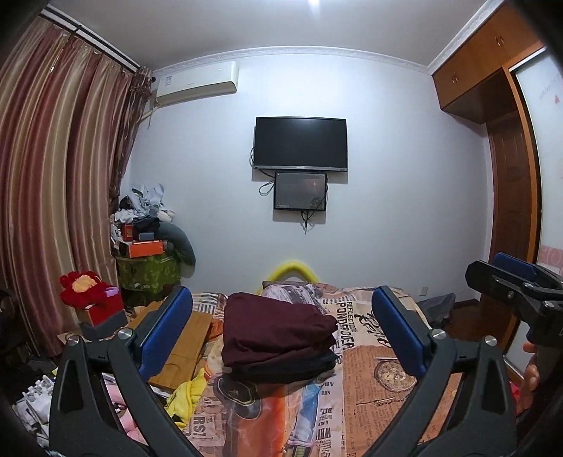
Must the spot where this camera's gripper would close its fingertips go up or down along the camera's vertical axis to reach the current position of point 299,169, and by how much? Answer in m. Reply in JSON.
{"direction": "up", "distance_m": 0.473}

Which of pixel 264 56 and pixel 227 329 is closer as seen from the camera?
pixel 227 329

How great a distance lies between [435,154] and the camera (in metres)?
1.55

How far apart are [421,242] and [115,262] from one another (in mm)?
2605

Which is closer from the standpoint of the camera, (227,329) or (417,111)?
(227,329)

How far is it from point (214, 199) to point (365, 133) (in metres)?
1.38

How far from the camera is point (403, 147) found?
1.57 meters

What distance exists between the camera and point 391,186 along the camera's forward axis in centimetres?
161.7

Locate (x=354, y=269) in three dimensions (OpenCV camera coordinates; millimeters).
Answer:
(603, 354, 1706)

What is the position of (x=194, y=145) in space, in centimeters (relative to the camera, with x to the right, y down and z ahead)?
(-78.4, -72.5, 171.3)

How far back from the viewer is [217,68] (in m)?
1.50

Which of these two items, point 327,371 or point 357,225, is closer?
point 327,371

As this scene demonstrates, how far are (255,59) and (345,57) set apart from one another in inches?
33.63

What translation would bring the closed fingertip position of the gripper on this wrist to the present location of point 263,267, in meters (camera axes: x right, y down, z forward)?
(-0.156, 0.304, 1.631)

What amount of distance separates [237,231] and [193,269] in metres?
0.56

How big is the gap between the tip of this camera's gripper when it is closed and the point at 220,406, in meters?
0.45

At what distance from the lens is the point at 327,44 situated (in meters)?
1.48

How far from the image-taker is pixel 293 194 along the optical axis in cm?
160.9

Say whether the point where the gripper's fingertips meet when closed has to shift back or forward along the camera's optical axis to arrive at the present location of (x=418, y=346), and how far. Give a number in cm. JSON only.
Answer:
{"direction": "back", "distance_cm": 6.6}

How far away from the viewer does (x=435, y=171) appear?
1564 mm

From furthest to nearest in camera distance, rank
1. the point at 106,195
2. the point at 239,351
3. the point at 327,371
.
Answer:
the point at 106,195 → the point at 327,371 → the point at 239,351

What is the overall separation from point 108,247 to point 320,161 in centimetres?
182.7

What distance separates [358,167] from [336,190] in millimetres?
267

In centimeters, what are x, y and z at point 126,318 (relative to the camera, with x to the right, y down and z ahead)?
(-85.3, 50.2, 87.4)

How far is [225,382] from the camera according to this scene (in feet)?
1.37

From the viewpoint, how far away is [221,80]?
4.950 feet

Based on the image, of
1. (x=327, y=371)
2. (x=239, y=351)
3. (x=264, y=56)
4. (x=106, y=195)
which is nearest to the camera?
(x=239, y=351)
